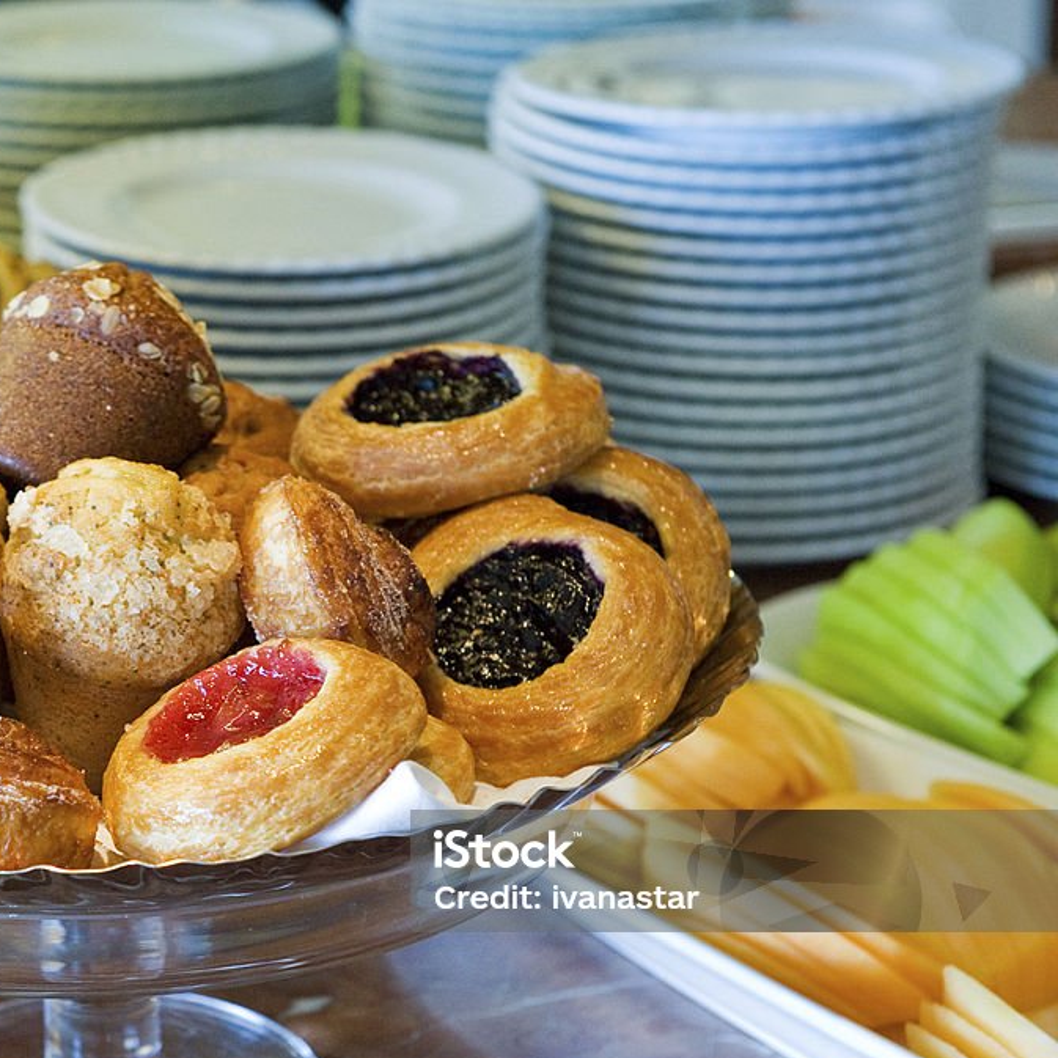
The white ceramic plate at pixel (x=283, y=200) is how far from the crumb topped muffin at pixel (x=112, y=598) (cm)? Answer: 55.9 cm
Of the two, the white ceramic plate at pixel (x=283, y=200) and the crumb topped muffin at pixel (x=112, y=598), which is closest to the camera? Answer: The crumb topped muffin
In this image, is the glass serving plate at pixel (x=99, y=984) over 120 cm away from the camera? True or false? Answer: False
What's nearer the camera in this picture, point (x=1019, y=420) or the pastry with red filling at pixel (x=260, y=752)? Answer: The pastry with red filling at pixel (x=260, y=752)
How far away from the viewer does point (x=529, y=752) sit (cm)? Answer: 80.7 cm
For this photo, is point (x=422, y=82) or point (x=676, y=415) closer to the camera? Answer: Point (x=676, y=415)
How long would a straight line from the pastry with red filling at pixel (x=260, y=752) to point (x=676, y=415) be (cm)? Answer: 55.8 cm
